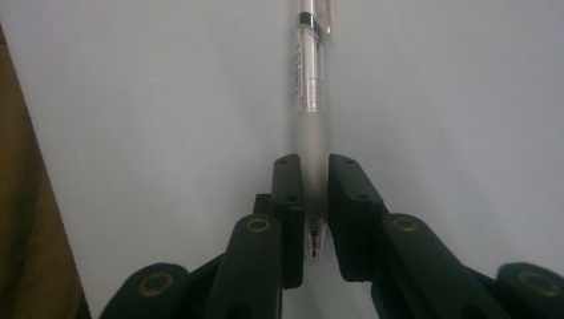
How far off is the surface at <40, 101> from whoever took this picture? 109 mm
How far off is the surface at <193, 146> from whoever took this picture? 112 mm
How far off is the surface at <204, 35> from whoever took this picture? 122 mm
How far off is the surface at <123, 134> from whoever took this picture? 110 mm
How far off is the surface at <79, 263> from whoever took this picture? 100 mm
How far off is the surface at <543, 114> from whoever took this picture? 129 mm
